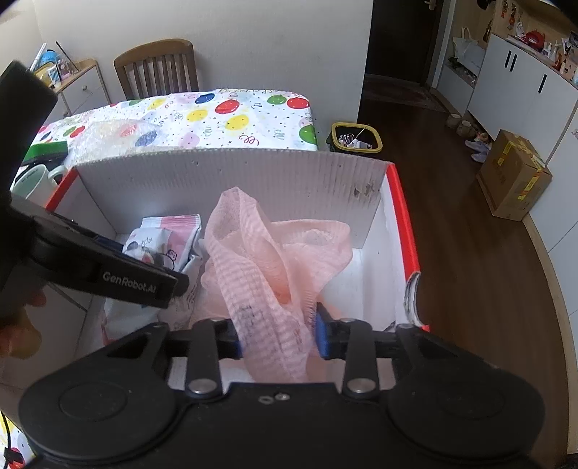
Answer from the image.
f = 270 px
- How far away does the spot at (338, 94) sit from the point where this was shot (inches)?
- 42.0 in.
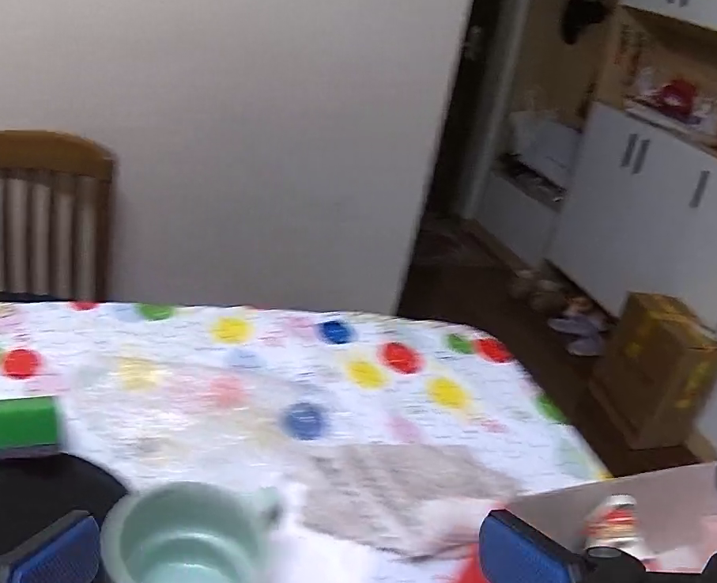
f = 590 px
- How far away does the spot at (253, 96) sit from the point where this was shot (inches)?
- 45.0 in.
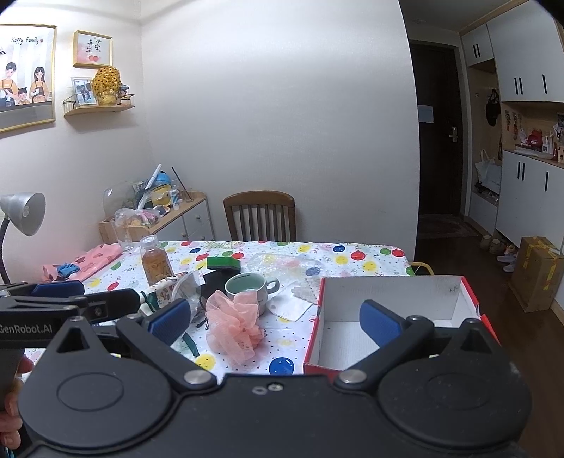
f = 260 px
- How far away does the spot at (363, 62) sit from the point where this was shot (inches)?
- 42.5 in.
